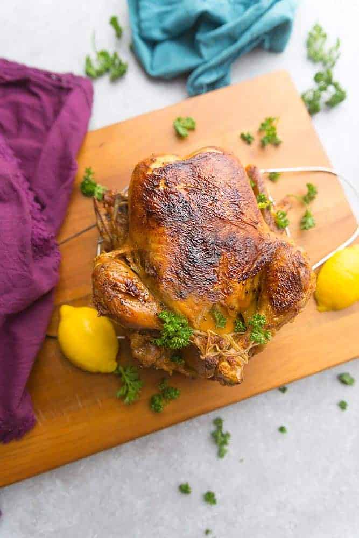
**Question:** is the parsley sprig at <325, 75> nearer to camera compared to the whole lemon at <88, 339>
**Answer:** nope

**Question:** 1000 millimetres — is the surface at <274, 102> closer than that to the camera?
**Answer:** yep

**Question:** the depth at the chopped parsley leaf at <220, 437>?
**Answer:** 77.9 centimetres

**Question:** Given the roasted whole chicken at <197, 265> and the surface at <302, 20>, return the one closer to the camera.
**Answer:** the roasted whole chicken at <197, 265>

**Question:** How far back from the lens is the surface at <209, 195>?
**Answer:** 62.1 centimetres

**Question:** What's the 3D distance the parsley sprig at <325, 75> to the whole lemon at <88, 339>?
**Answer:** 41.0 centimetres

